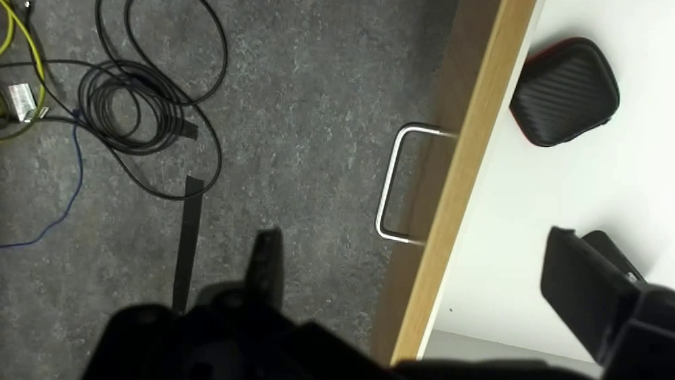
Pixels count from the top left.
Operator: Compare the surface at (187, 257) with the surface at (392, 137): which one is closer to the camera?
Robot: The surface at (392, 137)
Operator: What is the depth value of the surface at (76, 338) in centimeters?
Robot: Roughly 159 cm
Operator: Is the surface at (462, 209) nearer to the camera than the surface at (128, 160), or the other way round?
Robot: The surface at (462, 209)
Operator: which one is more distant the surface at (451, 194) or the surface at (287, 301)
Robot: The surface at (287, 301)
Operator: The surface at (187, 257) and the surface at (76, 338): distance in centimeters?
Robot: Roughly 54 cm
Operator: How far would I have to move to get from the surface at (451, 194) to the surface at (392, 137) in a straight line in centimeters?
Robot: Roughly 87 cm
